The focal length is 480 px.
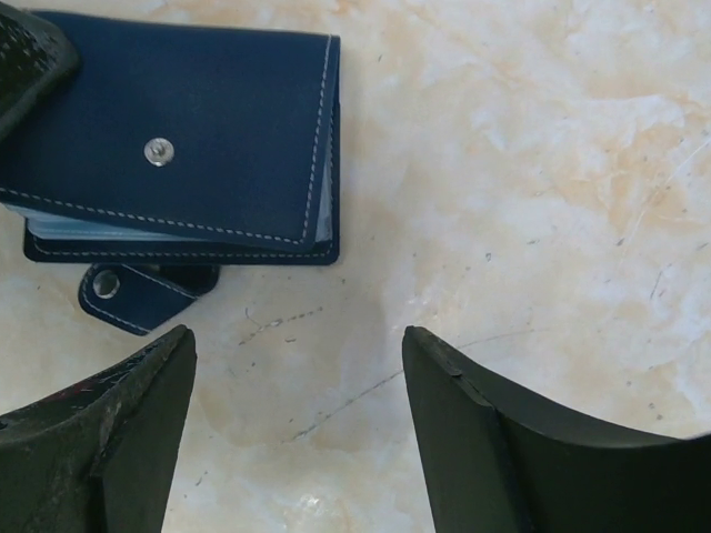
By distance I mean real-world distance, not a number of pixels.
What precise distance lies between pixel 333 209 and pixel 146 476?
0.104 m

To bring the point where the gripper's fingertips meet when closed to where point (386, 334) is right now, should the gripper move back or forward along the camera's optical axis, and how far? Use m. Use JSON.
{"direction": "forward", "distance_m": 0.029}

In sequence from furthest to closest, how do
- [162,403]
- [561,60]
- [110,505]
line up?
[561,60] > [162,403] > [110,505]

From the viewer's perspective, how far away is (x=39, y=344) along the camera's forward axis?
161mm

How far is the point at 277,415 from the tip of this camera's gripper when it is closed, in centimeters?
4.3

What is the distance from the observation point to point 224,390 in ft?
0.557

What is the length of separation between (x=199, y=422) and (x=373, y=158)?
0.375 feet

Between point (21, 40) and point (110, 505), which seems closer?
point (110, 505)

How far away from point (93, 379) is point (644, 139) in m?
0.199

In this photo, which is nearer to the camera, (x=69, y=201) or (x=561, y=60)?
(x=69, y=201)

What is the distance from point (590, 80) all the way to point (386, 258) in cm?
10.0

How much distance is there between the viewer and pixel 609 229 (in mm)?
187

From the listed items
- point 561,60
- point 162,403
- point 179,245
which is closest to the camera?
point 162,403

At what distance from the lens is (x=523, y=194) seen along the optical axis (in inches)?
7.17

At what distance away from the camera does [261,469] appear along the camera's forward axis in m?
0.172

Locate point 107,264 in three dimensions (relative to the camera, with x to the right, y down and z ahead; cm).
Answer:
(-8.5, -0.1, 15.8)

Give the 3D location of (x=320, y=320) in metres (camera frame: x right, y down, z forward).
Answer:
(-0.013, 0.019, 0.174)

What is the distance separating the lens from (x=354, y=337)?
0.176 meters

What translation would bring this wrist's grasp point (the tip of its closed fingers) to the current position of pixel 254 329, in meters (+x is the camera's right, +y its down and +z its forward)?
(-0.020, 0.001, 0.023)

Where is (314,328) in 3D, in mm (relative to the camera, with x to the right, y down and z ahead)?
(-15, 22, 174)

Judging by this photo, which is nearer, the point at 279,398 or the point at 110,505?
the point at 110,505

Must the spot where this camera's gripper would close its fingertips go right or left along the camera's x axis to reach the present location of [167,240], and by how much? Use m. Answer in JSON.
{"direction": "left", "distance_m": 0.044}

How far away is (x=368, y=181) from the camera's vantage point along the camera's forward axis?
0.174 m

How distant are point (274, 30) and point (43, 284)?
0.122 metres

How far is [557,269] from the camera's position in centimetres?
18.5

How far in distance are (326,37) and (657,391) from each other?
0.178 m

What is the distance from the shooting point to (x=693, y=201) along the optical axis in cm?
19.1
